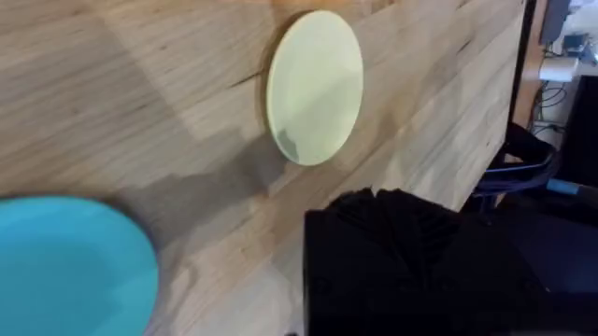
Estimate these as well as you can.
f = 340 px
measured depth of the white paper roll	182.9 cm
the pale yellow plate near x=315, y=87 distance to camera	26.8 cm
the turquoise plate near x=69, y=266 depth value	16.1 cm
